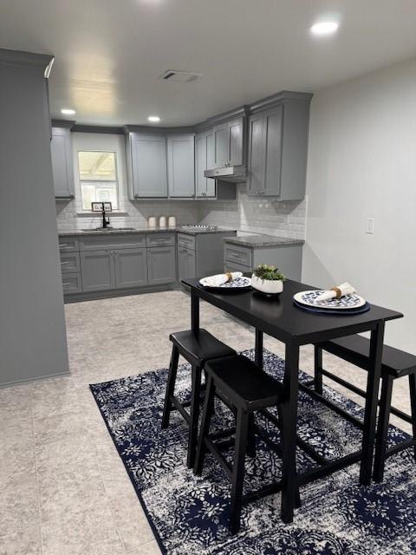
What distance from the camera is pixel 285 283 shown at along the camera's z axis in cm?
247

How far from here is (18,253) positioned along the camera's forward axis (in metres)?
2.85

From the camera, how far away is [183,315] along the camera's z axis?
4.73 m

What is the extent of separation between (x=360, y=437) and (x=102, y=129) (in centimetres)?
520

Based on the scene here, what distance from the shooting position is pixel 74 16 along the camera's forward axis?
7.21 ft

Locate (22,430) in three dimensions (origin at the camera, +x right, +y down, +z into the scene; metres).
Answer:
(-1.14, 0.94, 2.40)

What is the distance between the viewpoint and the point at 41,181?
2.83m

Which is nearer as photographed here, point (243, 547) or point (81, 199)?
point (243, 547)

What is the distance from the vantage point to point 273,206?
4.66 metres

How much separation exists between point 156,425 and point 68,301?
3.36 meters

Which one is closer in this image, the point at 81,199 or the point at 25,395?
the point at 25,395

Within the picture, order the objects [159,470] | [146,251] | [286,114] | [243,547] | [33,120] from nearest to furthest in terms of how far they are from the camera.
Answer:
[243,547] < [159,470] < [33,120] < [286,114] < [146,251]

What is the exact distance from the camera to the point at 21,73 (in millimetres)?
2664

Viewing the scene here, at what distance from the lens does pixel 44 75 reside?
2777mm

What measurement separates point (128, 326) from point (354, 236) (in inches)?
100.0

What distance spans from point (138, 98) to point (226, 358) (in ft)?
10.2

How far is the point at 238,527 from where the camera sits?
1662 mm

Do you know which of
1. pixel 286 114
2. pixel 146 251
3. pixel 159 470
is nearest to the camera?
pixel 159 470

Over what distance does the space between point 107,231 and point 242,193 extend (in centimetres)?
200

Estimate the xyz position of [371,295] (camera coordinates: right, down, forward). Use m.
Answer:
(1.46, 0.16, 3.48)

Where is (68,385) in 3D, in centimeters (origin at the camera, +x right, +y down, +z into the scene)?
(-107, 83, 298)

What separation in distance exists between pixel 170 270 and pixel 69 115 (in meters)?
2.45

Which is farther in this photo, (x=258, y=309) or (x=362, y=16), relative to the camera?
(x=362, y=16)
